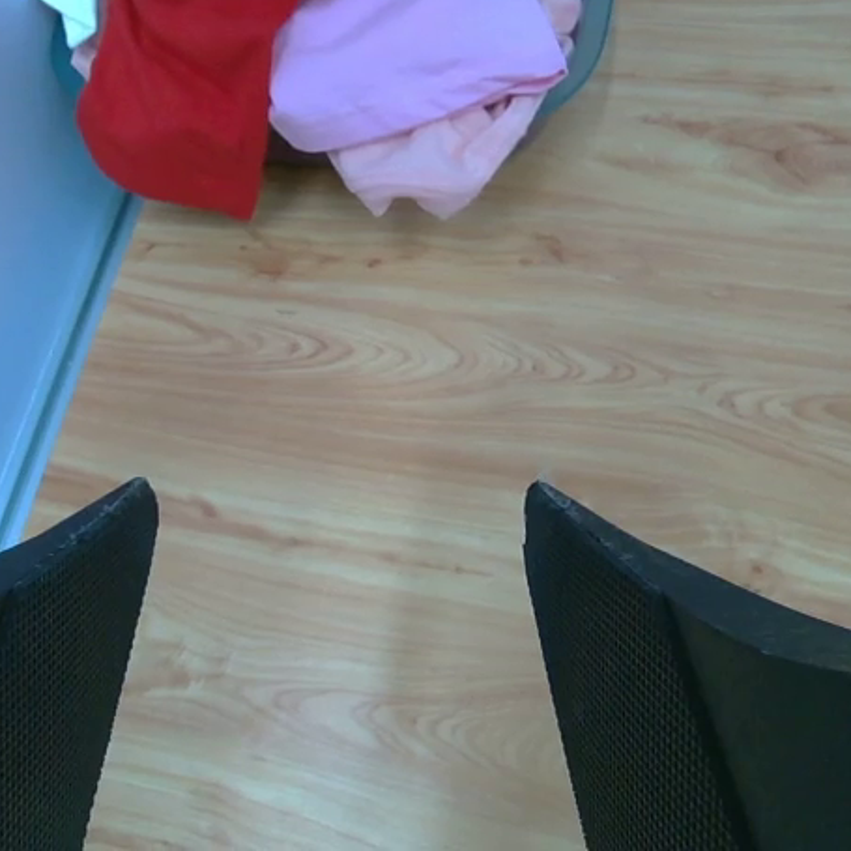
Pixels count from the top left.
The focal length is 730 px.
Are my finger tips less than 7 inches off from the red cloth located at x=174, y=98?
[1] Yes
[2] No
2
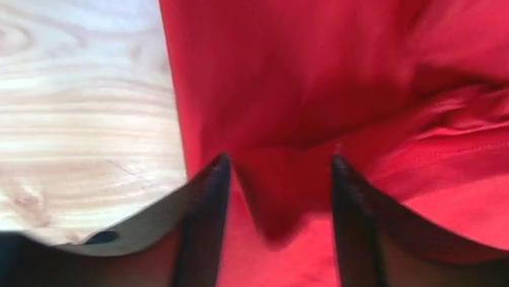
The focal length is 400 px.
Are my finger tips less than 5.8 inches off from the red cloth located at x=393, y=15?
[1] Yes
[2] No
1
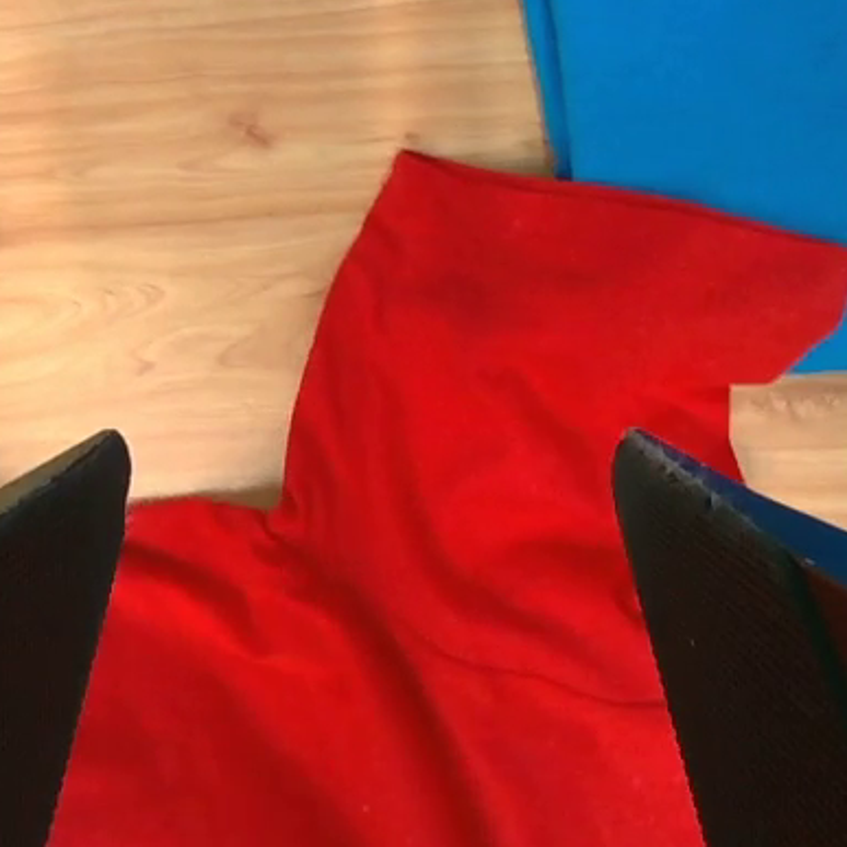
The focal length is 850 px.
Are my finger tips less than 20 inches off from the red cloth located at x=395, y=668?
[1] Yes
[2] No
1
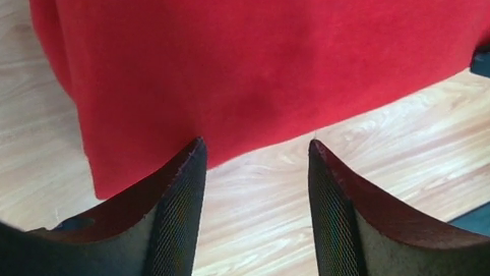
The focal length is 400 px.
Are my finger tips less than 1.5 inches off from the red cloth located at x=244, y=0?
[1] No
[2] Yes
1
